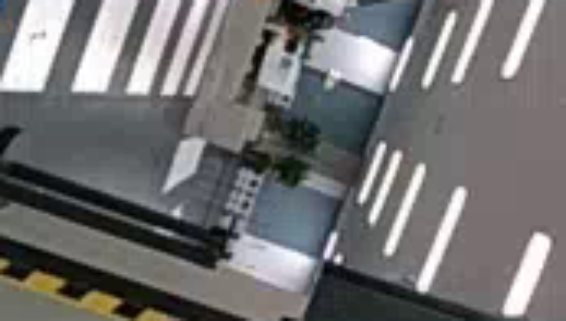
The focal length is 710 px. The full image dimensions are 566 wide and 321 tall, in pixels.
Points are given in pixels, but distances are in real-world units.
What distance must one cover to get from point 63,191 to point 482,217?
3469mm

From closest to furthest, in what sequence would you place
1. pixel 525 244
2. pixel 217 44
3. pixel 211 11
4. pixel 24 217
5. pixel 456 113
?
pixel 24 217 → pixel 525 244 → pixel 211 11 → pixel 217 44 → pixel 456 113

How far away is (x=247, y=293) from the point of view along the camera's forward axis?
2526 millimetres

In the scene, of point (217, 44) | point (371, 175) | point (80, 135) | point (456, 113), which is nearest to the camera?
point (80, 135)

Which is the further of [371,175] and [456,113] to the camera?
[371,175]

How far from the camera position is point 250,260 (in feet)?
30.19

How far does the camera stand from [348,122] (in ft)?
30.19

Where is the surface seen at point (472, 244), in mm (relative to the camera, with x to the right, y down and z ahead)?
(1439, 632, 5213)

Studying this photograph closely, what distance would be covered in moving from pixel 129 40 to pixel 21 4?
124.1cm

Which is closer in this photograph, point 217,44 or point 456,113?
point 217,44

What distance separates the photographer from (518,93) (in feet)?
18.00

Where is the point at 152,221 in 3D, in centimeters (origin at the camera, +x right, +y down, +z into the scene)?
(-45.9, 22.0, 261.8)

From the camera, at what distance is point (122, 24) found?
3.36 metres

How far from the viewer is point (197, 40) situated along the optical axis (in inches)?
203.68

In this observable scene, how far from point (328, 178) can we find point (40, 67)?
22.215 feet

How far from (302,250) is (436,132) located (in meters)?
2.85

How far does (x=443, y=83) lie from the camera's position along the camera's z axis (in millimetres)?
7594

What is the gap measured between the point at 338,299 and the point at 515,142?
3.84 meters

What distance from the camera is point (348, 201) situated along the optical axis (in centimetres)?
924.2

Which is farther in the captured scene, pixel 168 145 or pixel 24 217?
pixel 168 145

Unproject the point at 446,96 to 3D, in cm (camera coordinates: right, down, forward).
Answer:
(174.3, -67.6, 738.2)

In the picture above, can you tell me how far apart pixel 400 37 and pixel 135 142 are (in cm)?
542.3

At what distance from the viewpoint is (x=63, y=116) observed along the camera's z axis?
3.09 m
